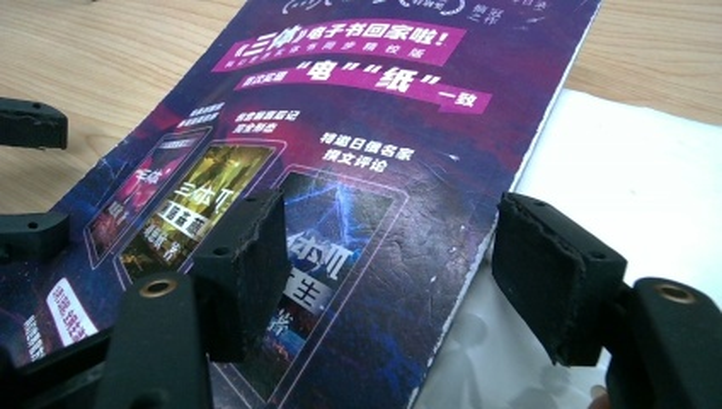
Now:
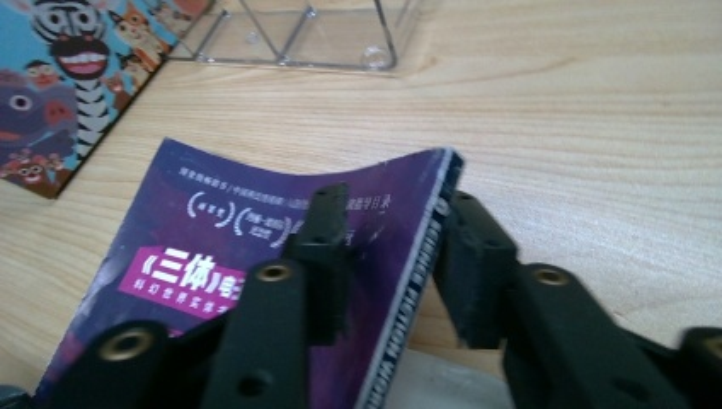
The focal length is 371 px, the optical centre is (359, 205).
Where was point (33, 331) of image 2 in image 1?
[60, 85]
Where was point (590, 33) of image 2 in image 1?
out of view
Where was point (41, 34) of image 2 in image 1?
out of view
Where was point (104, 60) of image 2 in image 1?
out of view
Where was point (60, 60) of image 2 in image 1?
out of view
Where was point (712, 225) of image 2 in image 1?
[623, 66]
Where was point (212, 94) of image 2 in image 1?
out of view
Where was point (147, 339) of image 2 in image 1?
on the gripper
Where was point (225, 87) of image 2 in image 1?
out of view
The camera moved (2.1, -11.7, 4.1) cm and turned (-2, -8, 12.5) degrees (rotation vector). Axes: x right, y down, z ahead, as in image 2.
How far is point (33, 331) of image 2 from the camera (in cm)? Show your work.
Same point in image 1: (60, 85)
Lens distortion: small
With the camera's turn undone = (60, 85) rotated by (2, 8, -12.5) degrees = (117, 140)
Shift in y = 140 - 331 = -191 px
Pixels from centre = 140 - 205 = -65 px
Depth = (focal length · move down - pixels from centre · move ahead) / shift = (371 · (-11.7) - (-65) · 4.1) / (-191) = (-4340.7 - (-266.5)) / (-191) = -4074.2 / (-191) = 21.3 cm
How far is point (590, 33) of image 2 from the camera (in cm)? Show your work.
Same point in image 1: out of view, so can't triangulate
Depth by eye ≈ 17.4 cm
